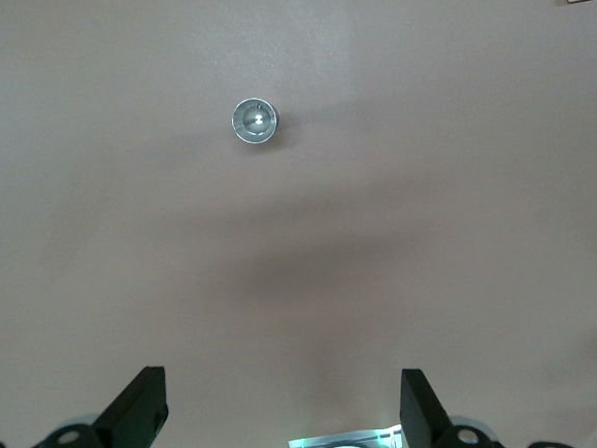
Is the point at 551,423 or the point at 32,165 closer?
the point at 32,165

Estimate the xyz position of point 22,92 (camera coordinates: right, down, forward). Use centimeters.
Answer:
(-36.5, -17.4, 53.4)

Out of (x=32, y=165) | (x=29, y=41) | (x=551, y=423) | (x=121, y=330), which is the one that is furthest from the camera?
(x=551, y=423)

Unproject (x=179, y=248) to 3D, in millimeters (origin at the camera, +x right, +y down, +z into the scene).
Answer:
(-175, 37, 596)

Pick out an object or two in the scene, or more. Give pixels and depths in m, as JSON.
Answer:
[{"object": "jigger", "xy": [255, 121], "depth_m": 0.529}]

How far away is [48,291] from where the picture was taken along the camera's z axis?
0.617 meters

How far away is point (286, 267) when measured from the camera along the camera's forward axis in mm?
603

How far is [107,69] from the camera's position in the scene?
52.5cm

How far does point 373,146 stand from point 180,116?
265 millimetres

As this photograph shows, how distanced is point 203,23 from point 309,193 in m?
0.259

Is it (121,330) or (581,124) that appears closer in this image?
(581,124)

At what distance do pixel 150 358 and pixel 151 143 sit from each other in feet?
1.133

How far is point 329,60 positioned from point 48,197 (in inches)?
17.16

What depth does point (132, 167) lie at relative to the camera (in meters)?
0.561

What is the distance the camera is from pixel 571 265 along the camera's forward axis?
598 mm

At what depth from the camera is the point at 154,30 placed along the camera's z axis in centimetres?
51.1

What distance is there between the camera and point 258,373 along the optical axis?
0.658m

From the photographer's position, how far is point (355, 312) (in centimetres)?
62.4
